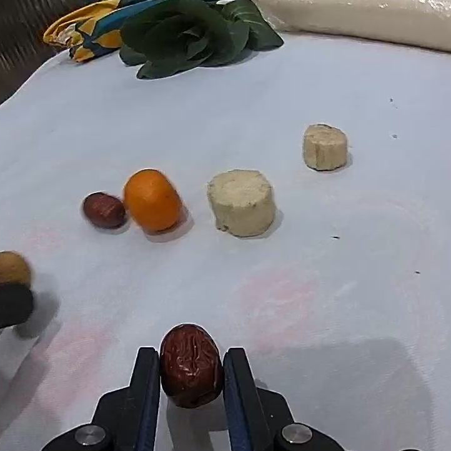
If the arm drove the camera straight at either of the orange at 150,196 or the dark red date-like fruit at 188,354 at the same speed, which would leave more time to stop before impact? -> the orange
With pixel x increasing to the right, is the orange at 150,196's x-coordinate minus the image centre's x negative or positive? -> negative
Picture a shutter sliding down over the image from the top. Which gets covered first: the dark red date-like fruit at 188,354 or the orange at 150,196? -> the orange
